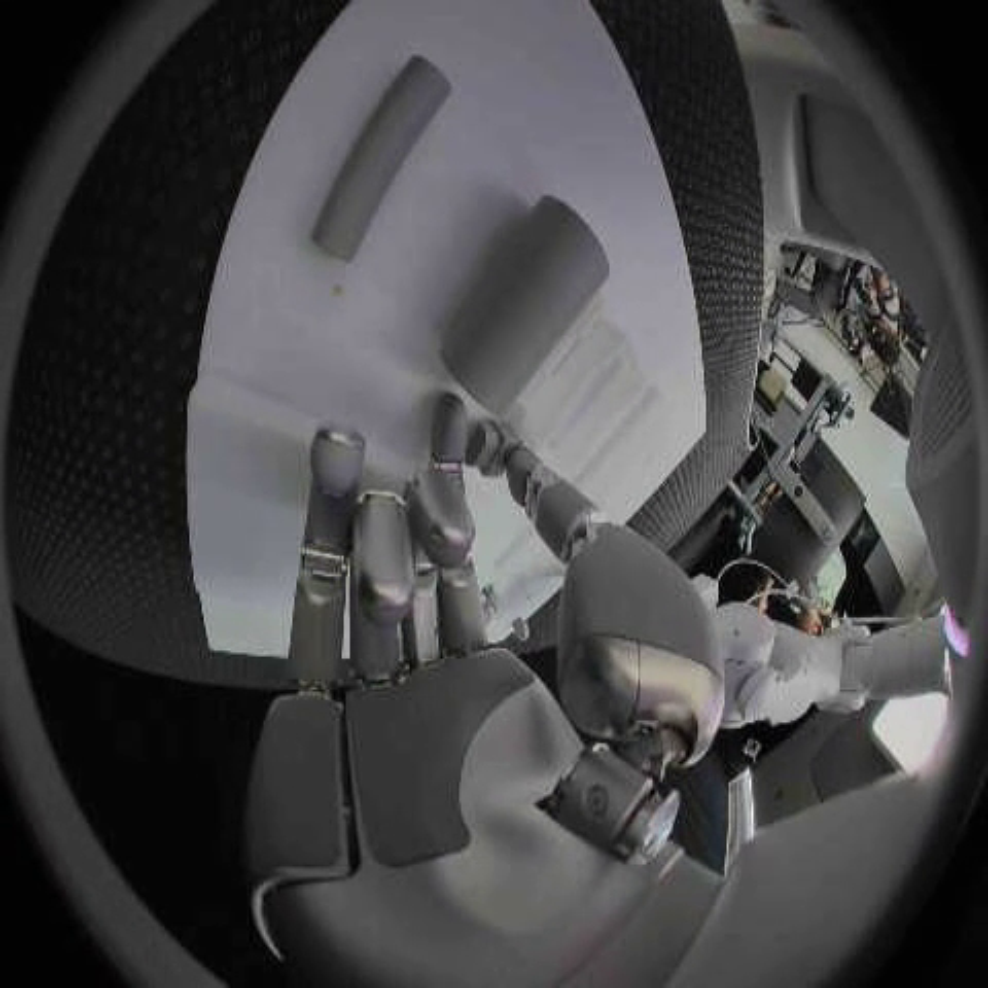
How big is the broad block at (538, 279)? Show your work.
Physical size: about 5.7 cm
Edge pixels: (460, 383), (584, 221)
Size in pixels = sqrt((584 - 460)^2 + (383 - 221)^2) = 204 px
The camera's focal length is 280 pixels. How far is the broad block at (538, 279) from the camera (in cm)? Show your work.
Depth = focal length * physical size / size in pixels = 280 * 5.7 / 204 = 7.8 cm
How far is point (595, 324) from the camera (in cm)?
12.2
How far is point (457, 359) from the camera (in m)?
0.086
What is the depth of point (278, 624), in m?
0.177
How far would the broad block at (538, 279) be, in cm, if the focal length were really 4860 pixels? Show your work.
Depth = focal length * physical size / size in pixels = 4860 * 5.7 / 204 = 135.8 cm
